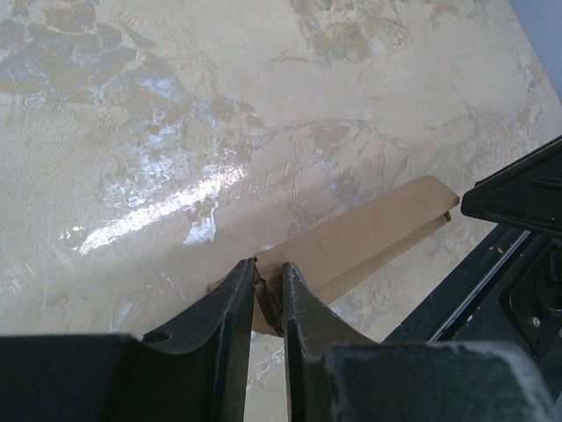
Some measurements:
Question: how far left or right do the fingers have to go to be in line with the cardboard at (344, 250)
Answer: Right 36mm

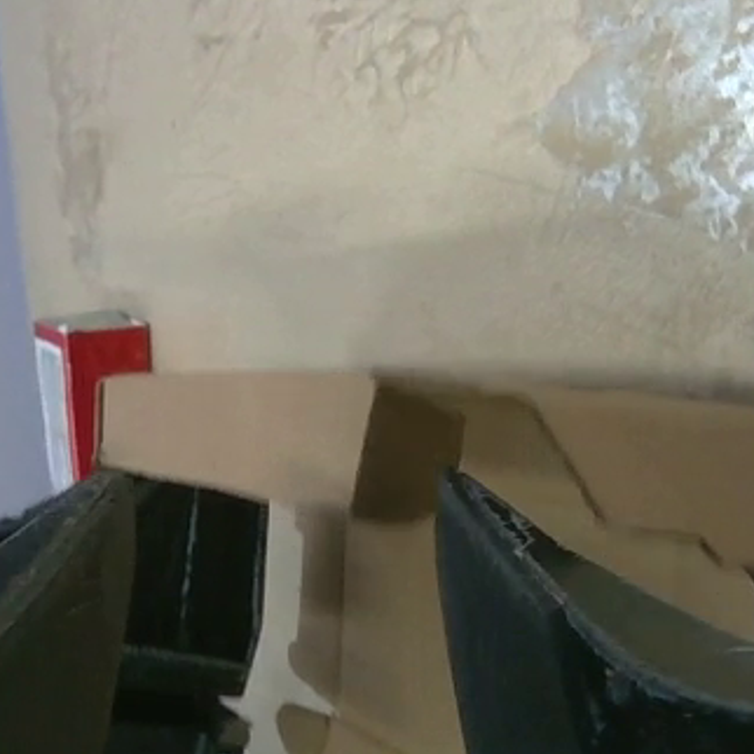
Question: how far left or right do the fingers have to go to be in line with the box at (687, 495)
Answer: Right 75mm

